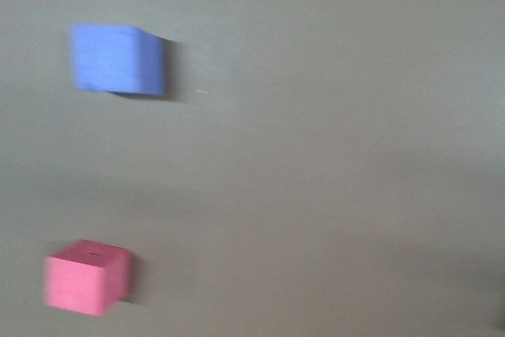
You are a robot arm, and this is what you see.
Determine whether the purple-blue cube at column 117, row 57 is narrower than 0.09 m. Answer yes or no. yes
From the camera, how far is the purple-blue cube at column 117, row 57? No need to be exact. Depth: 38 cm.
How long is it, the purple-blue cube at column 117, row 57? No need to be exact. Around 8 cm long.
